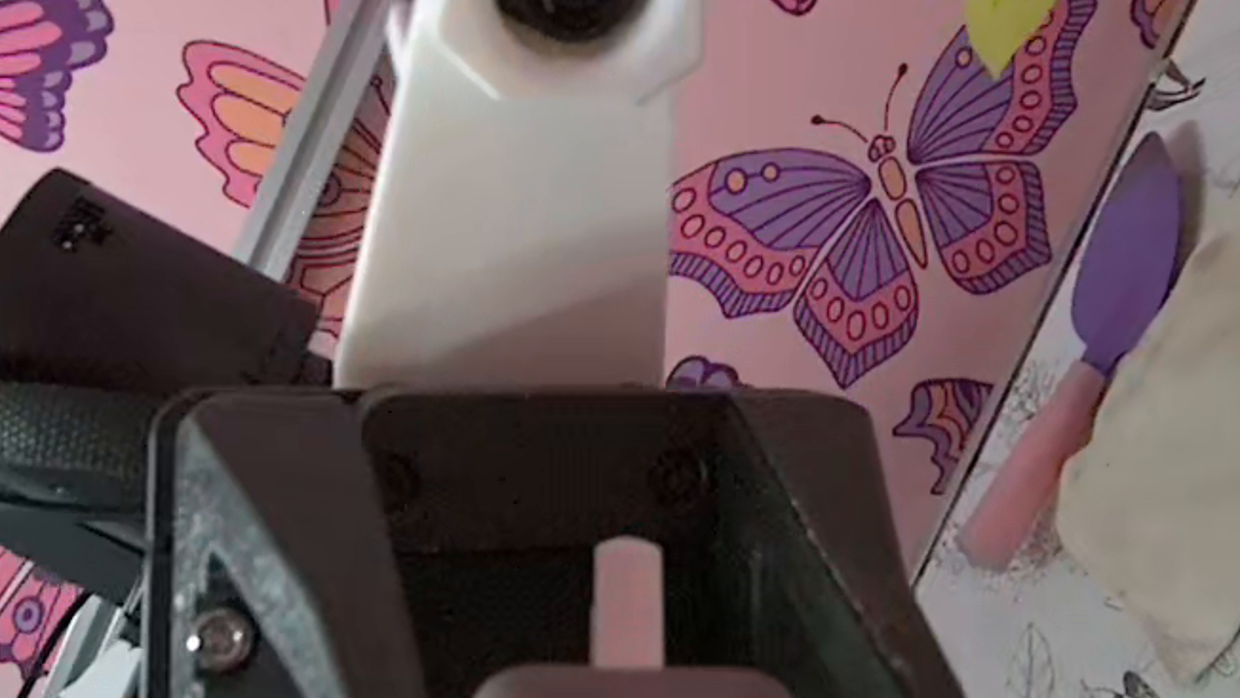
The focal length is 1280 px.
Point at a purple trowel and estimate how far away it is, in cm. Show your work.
Pixel: (1142, 223)
Edges: (996, 567), (1173, 161)
Apparent size = √((1173 - 996)² + (567 - 161)²) = 443 px
Physical size ≈ 19.6 cm
Depth = focal length × physical size / apparent size = 1280 × 19.6 / 443 = 56.6 cm
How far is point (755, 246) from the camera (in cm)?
74.9
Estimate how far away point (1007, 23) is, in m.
0.348
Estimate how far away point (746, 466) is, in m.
0.169
